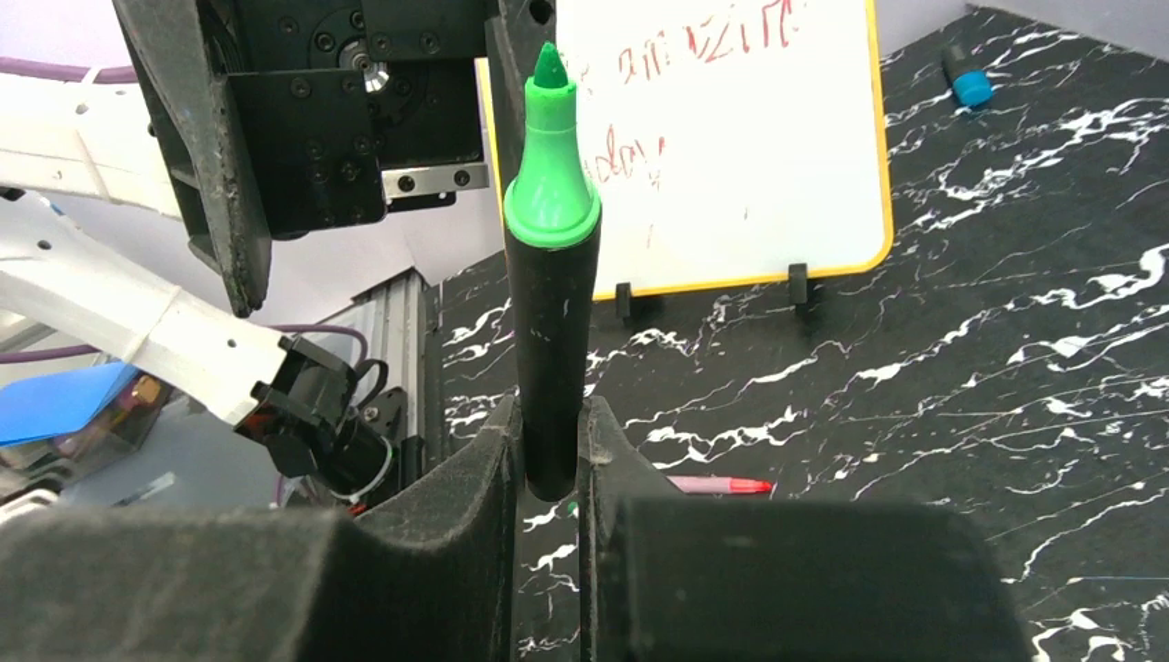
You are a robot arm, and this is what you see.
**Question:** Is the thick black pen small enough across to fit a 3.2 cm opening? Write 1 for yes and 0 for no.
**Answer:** 1

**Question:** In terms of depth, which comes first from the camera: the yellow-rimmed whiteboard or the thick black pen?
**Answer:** The thick black pen sits closer.

